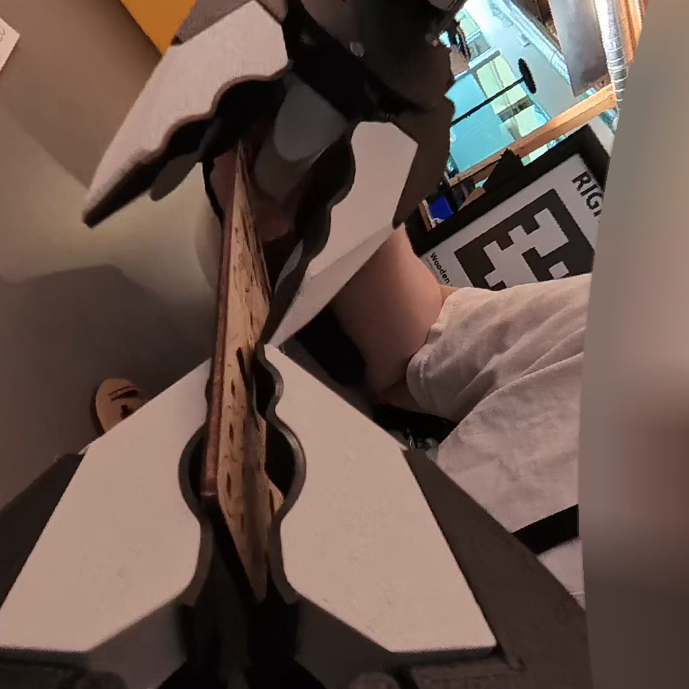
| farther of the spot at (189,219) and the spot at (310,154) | the spot at (189,219) |
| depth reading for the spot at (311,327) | 38.9 centimeters |
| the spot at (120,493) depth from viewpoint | 8.0 centimeters |
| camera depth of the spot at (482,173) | 537.2 centimeters |
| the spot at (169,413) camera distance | 10.1 centimeters |
